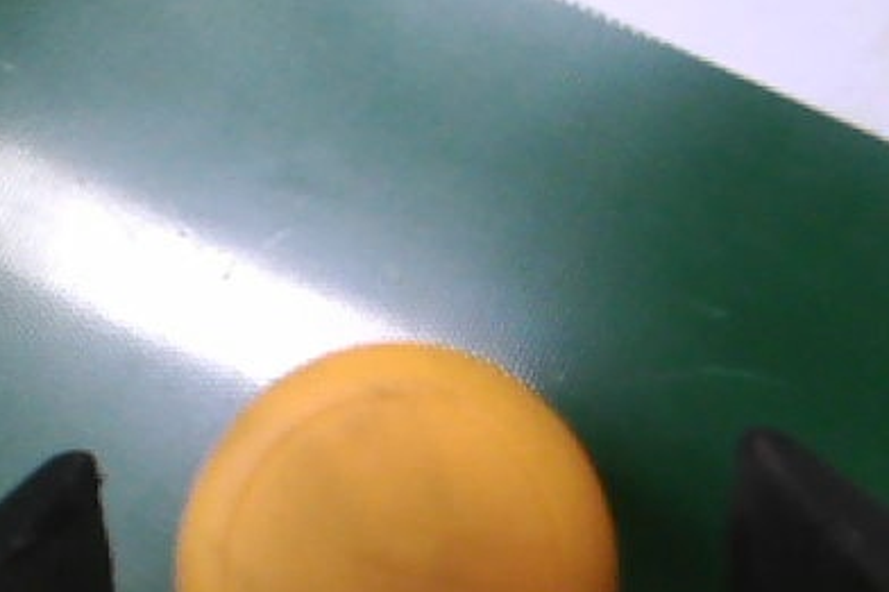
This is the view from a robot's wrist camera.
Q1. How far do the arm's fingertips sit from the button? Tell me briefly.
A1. The straight-line distance between the gripper tips and the button is 0.012 metres.

